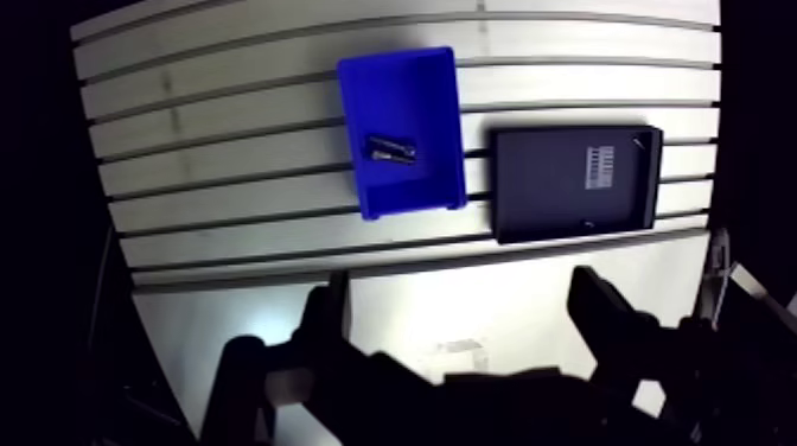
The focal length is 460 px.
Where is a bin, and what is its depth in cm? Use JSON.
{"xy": [409, 196], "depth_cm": 48.1}
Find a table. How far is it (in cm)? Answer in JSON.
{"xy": [214, 166], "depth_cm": 48.7}
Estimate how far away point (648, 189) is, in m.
0.476
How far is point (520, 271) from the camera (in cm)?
53.1
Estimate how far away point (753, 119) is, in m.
1.236
